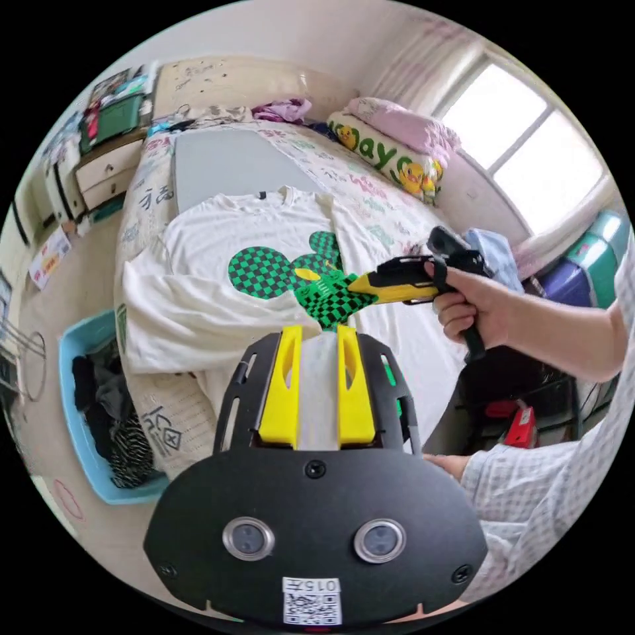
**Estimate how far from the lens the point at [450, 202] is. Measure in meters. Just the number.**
1.156

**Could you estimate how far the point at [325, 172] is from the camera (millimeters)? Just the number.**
651

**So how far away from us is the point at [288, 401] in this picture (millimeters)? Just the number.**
73

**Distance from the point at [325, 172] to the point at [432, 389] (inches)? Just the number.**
35.1

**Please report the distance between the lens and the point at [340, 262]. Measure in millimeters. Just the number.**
405

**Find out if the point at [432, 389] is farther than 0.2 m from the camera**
Yes

